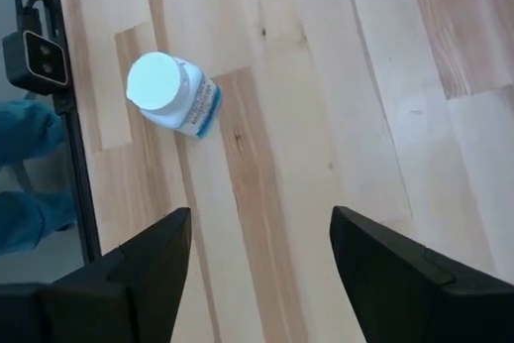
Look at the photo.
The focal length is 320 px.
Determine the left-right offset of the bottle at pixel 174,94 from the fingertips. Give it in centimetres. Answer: 5 centimetres left
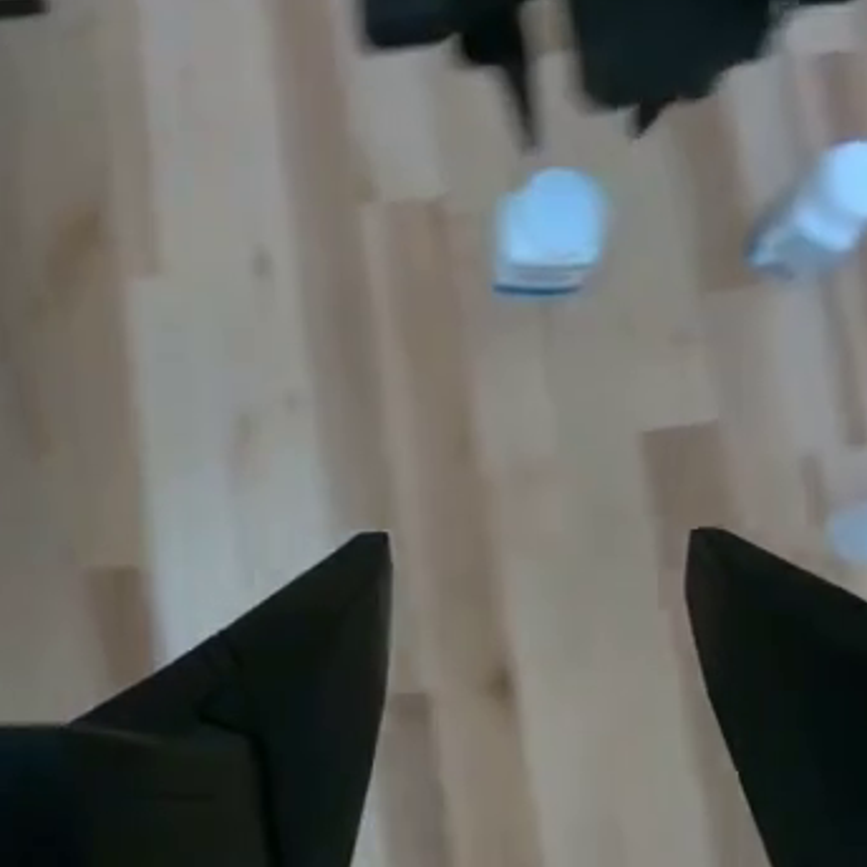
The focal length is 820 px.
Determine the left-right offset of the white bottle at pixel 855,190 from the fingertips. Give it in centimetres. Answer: 18 centimetres right
